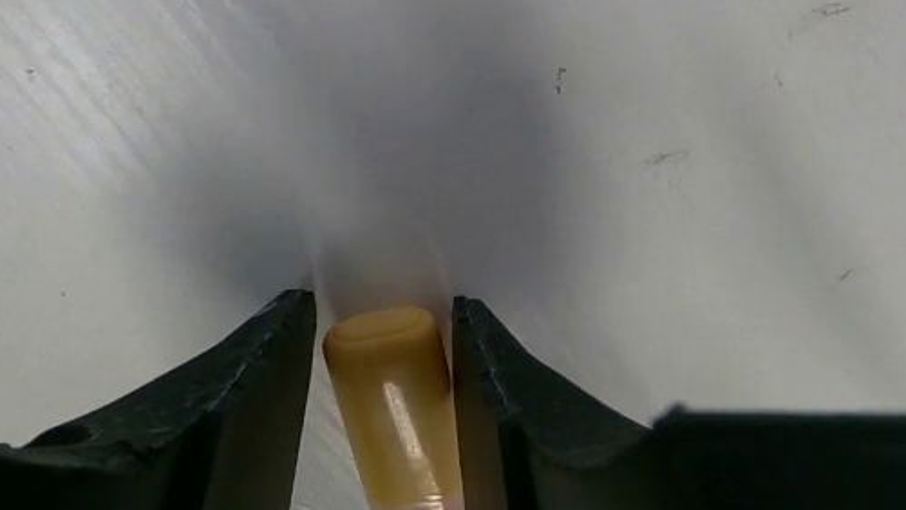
How far off are the gripper fingertips from the translucent yellow-orange stick at (384, 355) (inches)? Leave out the unit.
Answer: 0.8
